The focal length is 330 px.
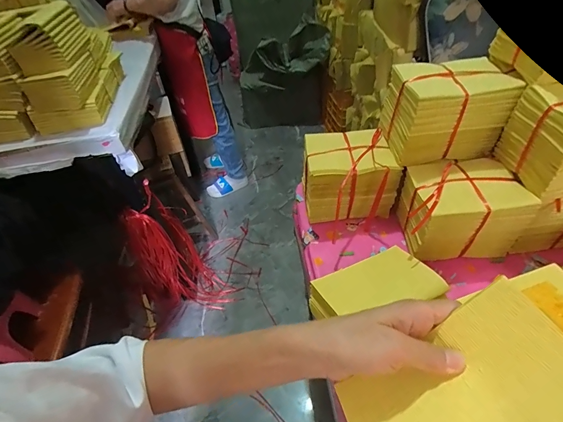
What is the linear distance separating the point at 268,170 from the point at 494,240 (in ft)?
4.86

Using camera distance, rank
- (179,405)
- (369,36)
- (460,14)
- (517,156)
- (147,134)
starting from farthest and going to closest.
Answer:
(369,36) > (147,134) > (460,14) > (517,156) > (179,405)

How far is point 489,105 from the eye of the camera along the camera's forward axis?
49.3 cm

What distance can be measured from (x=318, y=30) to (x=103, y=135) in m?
1.38

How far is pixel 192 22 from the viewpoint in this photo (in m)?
1.27

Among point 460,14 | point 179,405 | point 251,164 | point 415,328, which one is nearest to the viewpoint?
point 415,328

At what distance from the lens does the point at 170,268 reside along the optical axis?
118.3 centimetres

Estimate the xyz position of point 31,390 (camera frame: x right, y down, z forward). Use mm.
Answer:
(-182, 130, 239)

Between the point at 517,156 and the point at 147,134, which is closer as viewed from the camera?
the point at 517,156

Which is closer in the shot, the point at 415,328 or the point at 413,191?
the point at 415,328

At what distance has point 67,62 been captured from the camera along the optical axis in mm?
739

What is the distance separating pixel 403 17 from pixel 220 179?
1.11m

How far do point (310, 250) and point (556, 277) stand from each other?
353mm

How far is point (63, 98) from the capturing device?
82.6 cm

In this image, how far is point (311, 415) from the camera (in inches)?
41.58

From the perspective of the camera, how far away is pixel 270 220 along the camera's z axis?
5.363 feet

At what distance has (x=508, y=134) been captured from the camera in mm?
515

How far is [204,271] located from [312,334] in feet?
4.14

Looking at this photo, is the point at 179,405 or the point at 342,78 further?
the point at 342,78

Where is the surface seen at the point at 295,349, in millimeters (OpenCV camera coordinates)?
(11, 108, 256)

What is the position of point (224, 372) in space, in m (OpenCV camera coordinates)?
(-0.051, 0.145, 0.294)

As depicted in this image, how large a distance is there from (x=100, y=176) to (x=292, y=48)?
3.926 ft

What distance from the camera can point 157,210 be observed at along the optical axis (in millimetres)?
1113
